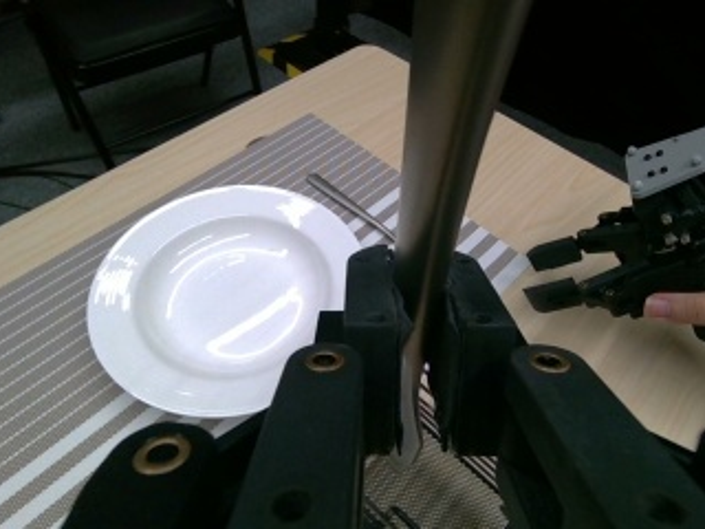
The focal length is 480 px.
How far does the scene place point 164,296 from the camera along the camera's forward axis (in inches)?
15.35

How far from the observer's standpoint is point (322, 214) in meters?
0.419

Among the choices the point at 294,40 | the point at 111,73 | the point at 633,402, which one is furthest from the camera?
the point at 294,40

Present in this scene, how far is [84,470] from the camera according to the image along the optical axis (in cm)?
32.2

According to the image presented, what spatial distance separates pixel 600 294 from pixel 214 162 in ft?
1.263

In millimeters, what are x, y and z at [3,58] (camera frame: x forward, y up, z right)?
(1680, 709, -1200)

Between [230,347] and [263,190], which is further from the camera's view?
[263,190]

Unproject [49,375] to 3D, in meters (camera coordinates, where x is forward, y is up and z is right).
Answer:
(0.360, -0.082, -0.224)

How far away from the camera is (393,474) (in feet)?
1.073

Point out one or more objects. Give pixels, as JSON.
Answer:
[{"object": "knife", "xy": [448, 166]}]

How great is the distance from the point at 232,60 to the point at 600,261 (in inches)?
62.73

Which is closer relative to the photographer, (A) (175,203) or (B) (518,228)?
(A) (175,203)

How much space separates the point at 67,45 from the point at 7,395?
910 mm

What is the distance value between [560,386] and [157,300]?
1.208 ft

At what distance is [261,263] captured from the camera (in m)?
0.418

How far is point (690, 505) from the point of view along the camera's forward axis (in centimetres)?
4.6

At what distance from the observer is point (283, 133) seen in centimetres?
53.6

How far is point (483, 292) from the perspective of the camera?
8.7 centimetres
